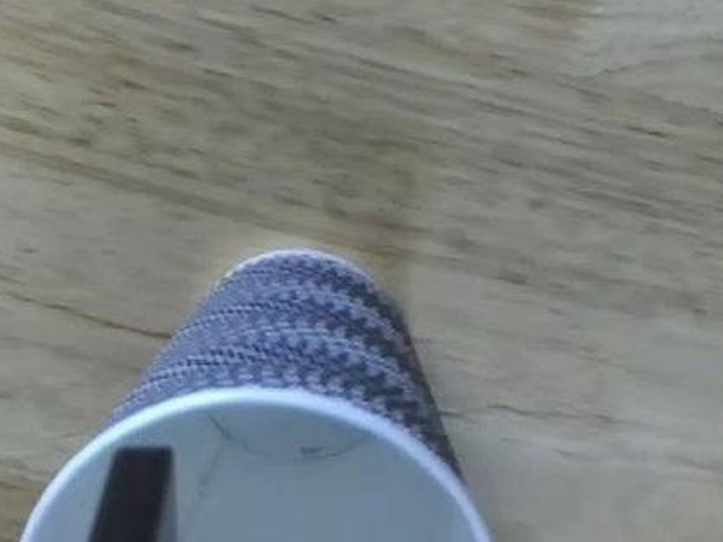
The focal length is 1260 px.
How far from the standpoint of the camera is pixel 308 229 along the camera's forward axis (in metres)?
0.340

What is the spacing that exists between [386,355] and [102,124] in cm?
11.8

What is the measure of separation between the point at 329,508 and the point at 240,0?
0.131m

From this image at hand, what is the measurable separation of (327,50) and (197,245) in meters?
0.063

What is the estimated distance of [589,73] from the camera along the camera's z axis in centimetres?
32.8

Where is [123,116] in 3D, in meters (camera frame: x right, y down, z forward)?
(-0.063, -0.041, 0.333)

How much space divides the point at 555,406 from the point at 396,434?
155mm

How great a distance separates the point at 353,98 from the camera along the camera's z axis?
33.1cm

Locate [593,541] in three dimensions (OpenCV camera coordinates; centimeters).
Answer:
(6.6, 7.8, 36.5)

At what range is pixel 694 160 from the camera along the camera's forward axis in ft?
1.094

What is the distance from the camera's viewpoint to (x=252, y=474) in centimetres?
34.1

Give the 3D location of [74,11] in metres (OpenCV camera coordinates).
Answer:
(-0.074, -0.067, 0.325)

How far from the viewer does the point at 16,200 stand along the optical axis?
1.113 feet

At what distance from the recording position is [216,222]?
0.340m

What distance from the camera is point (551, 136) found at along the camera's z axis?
332mm

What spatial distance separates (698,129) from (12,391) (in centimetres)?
20.0

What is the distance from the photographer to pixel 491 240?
1.117 ft
